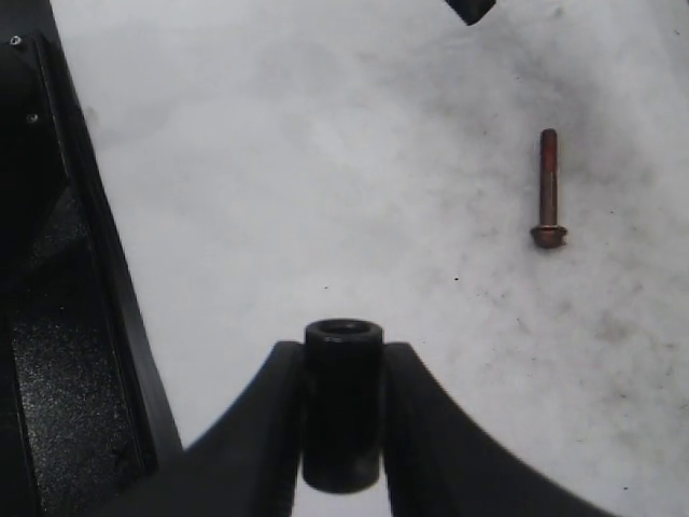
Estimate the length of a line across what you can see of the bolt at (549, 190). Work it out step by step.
Physical span ≈ 7.9 cm
Edge pixels: (549, 128), (549, 249)
Span in pixels = 249 - 128 = 121 px
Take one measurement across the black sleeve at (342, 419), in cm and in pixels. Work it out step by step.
Physical span ≈ 3.5 cm
Edge pixels: (342, 493), (344, 319)
Span in pixels = sqrt((344 - 342)^2 + (493 - 319)^2) = 174 px
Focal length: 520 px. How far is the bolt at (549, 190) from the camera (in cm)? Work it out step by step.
Depth = focal length * physical span / span in pixels = 520 * 7.9 / 121 = 34.0 cm
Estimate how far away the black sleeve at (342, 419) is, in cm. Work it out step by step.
Depth = focal length * physical span / span in pixels = 520 * 3.5 / 174 = 10.5 cm
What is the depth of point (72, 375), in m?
0.324
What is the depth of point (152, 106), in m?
0.383
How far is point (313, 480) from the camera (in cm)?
10.8
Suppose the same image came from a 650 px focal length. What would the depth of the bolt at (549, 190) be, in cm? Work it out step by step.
Depth = focal length * physical span / span in pixels = 650 * 7.9 / 121 = 42.4 cm
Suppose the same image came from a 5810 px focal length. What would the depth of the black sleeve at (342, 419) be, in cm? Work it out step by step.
Depth = focal length * physical span / span in pixels = 5810 * 3.5 / 174 = 116.9 cm
